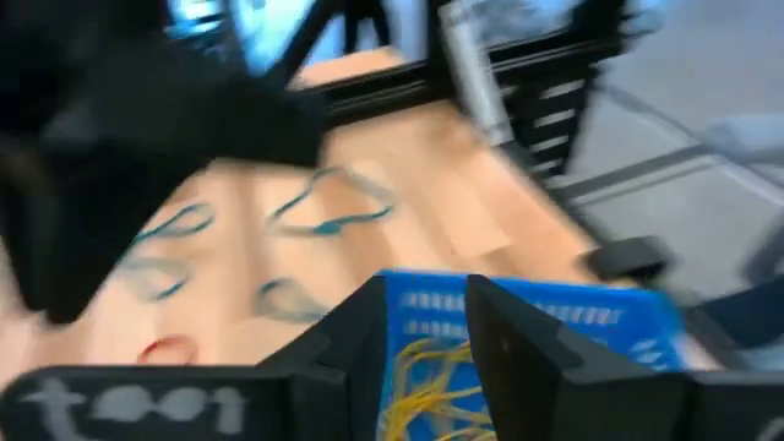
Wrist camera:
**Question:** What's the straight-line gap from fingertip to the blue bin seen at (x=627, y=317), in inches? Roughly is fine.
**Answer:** 6

